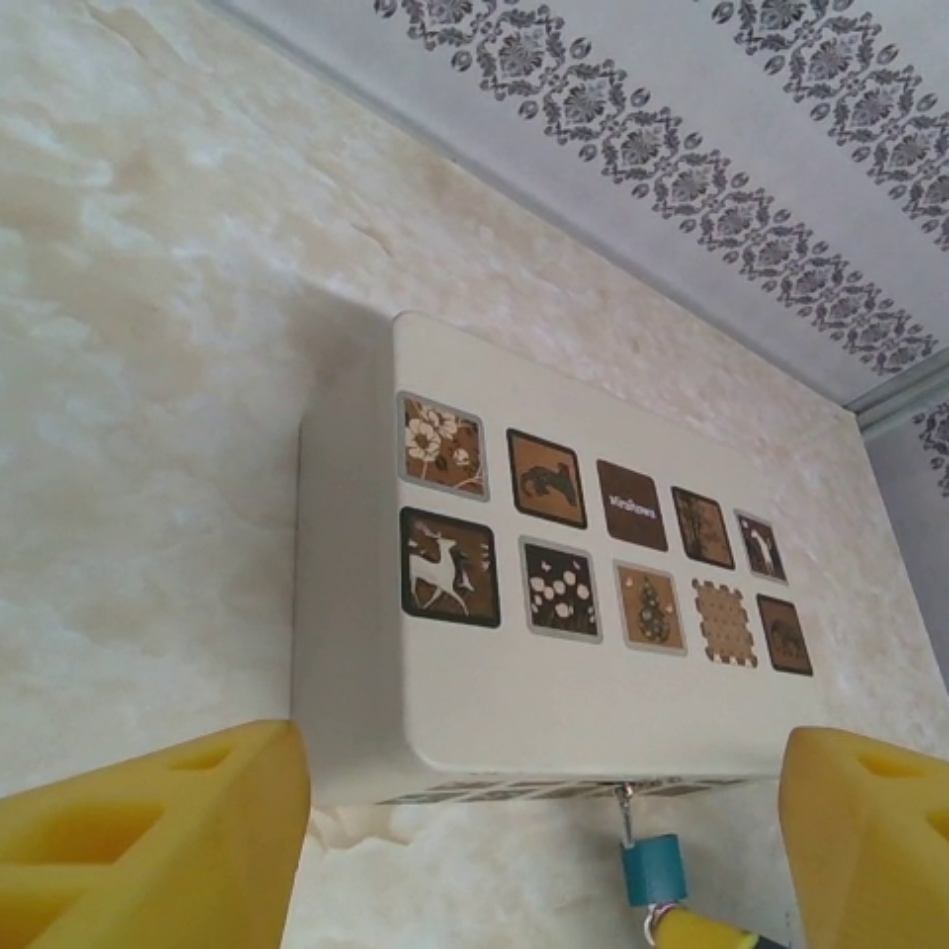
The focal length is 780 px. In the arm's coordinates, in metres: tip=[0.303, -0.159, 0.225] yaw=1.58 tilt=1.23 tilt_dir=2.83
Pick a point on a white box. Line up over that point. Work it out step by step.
White box: pixel (414, 706)
Where the gripper would land: (47, 934)
Offset right in the picture ~ 0.061 m
Offset up in the picture ~ 0.058 m
Picture right, in the arm's axes = (cos(yaw), sin(yaw)) = (cos(1.58), sin(1.58)) = (-0.009, 1.000)
Picture up, in the arm's axes = (-sin(yaw), cos(yaw)) = (-1.000, -0.009)
Move = offset right * picture right + offset up * picture up = 0.061 * (-0.009, 1.000) + 0.058 * (-1.000, -0.009) = (-0.059, 0.060) m
Target = tip + move = (0.303, -0.159) + (-0.059, 0.060) = (0.244, -0.099) m
Length of the move = sqrt((-0.059)**2 + 0.060**2) = 0.084 m
Lined up to begin with (within 0.02 m)? 0.084 >= 0.02, so no
